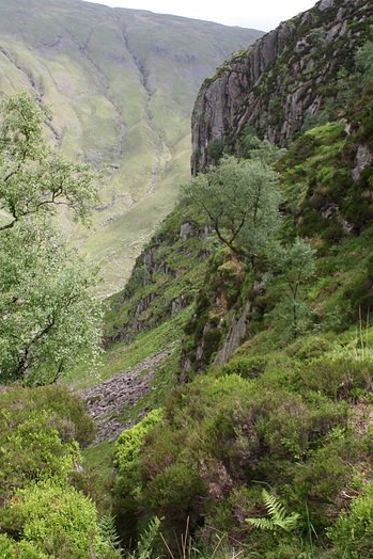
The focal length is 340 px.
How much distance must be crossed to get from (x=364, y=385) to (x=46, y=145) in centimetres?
1764

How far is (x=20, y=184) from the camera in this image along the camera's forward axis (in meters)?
15.2

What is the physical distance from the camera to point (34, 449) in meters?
7.66

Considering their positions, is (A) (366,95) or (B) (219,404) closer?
(B) (219,404)

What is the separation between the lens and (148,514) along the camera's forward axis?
9458mm

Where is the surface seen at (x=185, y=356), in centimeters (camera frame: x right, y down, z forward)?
(-10, 677, 3003)

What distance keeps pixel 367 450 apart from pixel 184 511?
4.21 meters

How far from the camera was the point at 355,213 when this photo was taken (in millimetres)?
19742

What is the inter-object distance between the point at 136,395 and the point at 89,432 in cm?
2761

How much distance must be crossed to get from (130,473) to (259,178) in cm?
1946

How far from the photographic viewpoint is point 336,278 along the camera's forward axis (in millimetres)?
17939

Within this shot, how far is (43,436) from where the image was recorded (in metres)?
8.00

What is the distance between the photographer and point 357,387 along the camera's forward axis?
7.75m

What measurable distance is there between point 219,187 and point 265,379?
18437 mm

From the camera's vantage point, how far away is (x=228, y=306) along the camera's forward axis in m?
26.4

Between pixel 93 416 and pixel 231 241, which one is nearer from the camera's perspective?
pixel 231 241

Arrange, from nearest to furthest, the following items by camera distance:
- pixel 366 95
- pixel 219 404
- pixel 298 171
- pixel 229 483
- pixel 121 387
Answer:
1. pixel 229 483
2. pixel 219 404
3. pixel 366 95
4. pixel 298 171
5. pixel 121 387

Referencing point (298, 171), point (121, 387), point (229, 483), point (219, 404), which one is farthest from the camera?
point (121, 387)

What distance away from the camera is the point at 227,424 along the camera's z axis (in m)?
8.19

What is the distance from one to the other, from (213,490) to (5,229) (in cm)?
1428

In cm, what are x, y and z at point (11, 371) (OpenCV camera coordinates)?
(-723, 381, 1402)

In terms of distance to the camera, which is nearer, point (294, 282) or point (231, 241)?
point (294, 282)

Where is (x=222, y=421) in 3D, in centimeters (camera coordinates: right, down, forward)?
(88, 345, 833)
